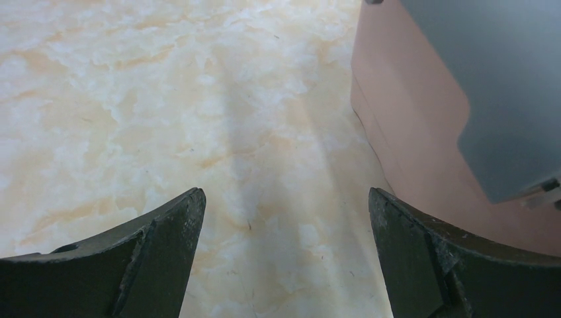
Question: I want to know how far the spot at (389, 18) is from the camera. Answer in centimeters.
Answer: roughly 15.0 cm

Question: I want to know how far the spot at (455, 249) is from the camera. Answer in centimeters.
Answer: roughly 7.4 cm

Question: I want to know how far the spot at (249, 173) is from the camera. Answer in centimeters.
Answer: roughly 21.5 cm

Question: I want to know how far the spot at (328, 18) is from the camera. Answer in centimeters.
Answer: roughly 29.8 cm

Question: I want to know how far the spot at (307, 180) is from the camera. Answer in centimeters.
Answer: roughly 21.2 cm

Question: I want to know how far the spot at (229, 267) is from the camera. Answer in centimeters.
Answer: roughly 18.4 cm

